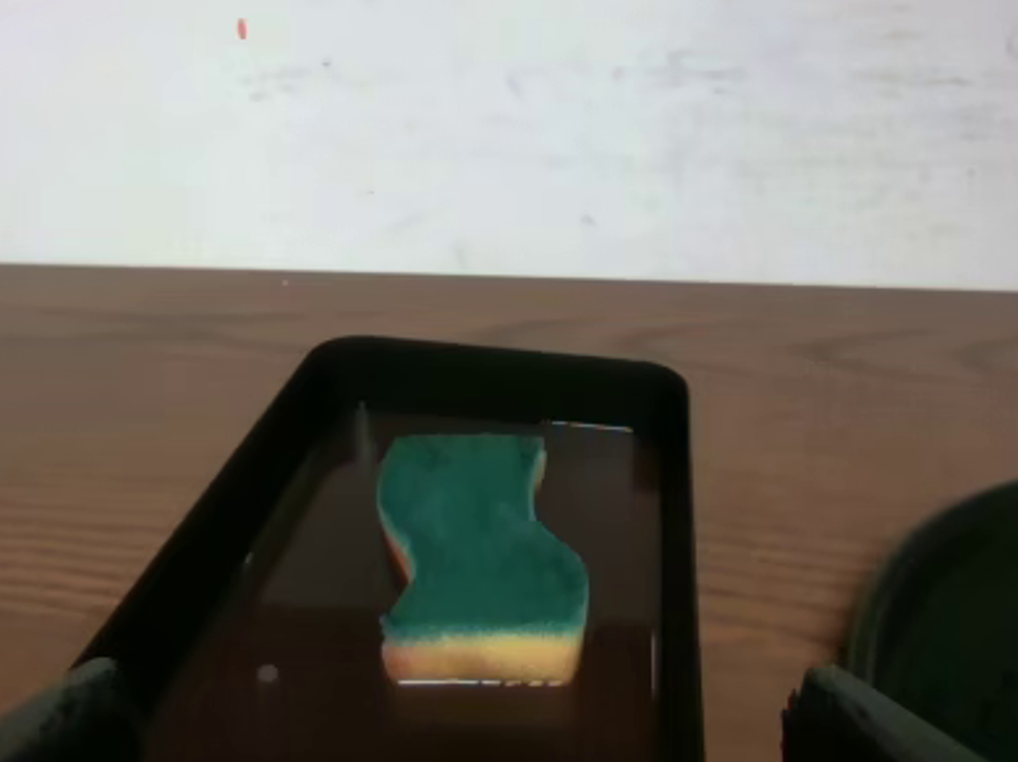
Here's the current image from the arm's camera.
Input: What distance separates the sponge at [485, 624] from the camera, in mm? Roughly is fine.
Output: 286mm
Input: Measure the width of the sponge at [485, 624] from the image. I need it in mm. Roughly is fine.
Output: 68mm
